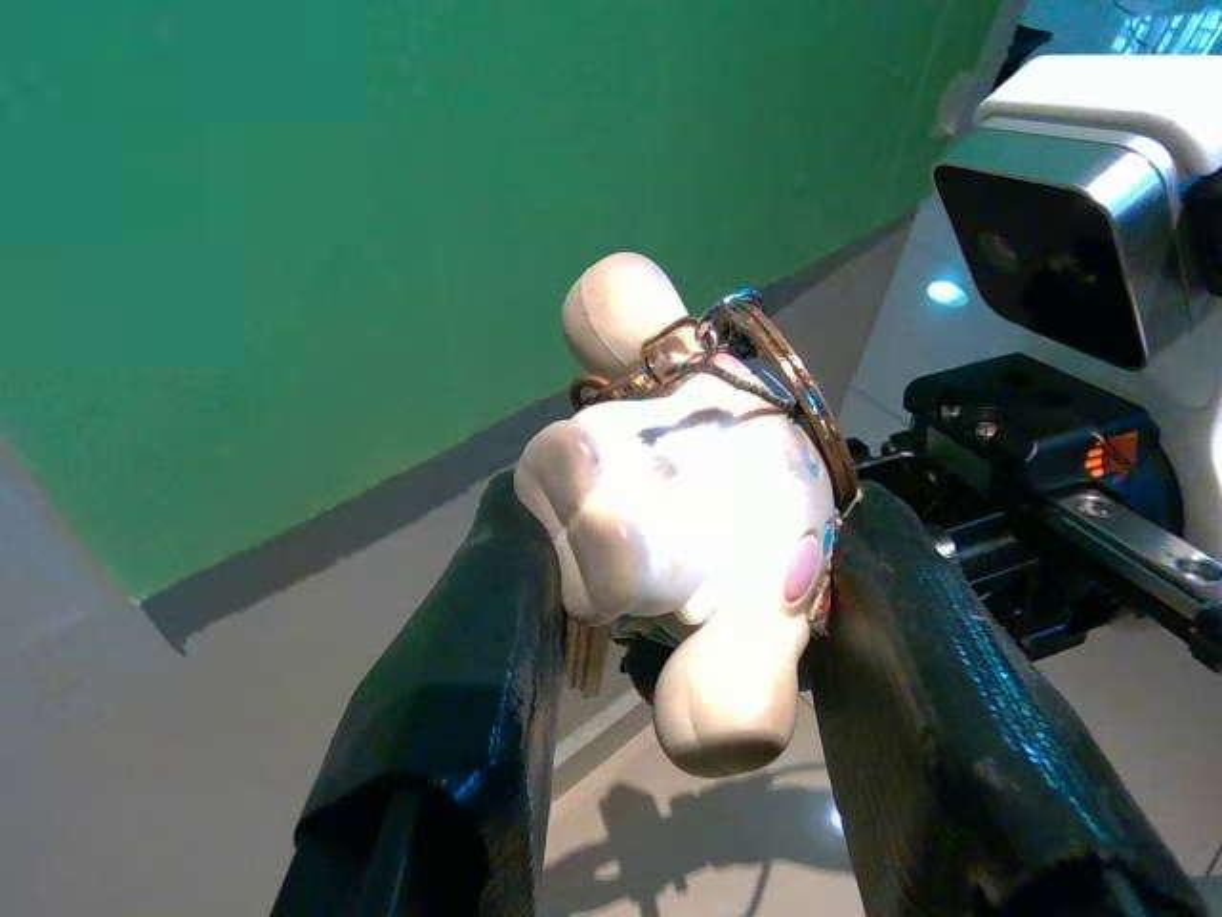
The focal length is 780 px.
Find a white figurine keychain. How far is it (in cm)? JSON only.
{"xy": [694, 491], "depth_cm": 8.3}
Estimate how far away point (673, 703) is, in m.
0.08
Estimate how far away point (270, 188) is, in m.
0.26
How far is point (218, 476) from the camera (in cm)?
31.3
